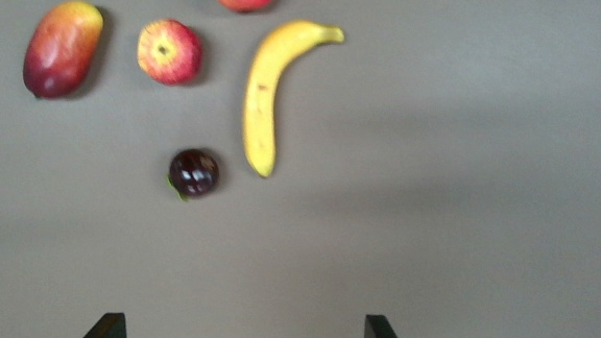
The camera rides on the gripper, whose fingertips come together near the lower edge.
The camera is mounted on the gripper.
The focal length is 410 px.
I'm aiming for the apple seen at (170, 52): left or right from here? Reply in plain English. Relative to the end effector, the apple seen at (170, 52) falls on the left.
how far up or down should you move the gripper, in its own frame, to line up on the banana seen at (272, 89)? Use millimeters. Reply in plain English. The TCP, moving up or down in the gripper frame to center on the banana seen at (272, 89), needs to go 142 mm up.
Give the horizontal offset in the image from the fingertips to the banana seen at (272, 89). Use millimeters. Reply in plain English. Laterally, the banana seen at (272, 89) lies away from the gripper tips by 12 mm to the right.
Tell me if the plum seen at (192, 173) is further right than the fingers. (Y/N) N.
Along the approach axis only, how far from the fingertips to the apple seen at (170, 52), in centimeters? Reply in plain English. The axial distance from the jaws to the apple seen at (170, 52) is 28.0 cm.
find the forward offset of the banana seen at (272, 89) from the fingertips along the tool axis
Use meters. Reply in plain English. The gripper's remaining advance to be level with the banana seen at (272, 89) is 0.309 m.
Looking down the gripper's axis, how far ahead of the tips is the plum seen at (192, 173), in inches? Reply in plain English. The approach-axis offset between the TCP and the plum seen at (192, 173) is 12.1 in.
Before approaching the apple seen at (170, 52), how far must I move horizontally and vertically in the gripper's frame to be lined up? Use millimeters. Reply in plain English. To center the apple seen at (170, 52) on the tool axis, the gripper moves 96 mm to the left and 177 mm up.
